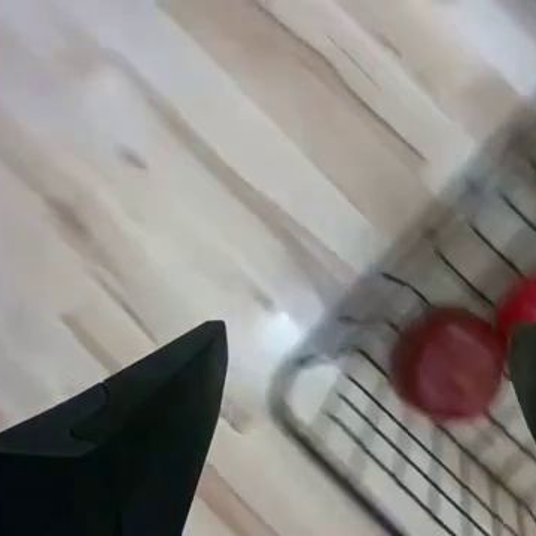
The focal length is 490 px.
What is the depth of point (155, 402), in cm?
7.1
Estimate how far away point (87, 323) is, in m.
0.364
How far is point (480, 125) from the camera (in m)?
0.324
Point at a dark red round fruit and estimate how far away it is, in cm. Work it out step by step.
Position in the image: (447, 355)
Edge pixels: (403, 333), (494, 394)
Span in pixels = sqrt((494 - 403)^2 + (394 - 333)^2) = 110 px
Physical span ≈ 6.1 cm
Distance from the camera = focal length * physical span / span in pixels = 490 * 6.1 / 110 = 27.2 cm
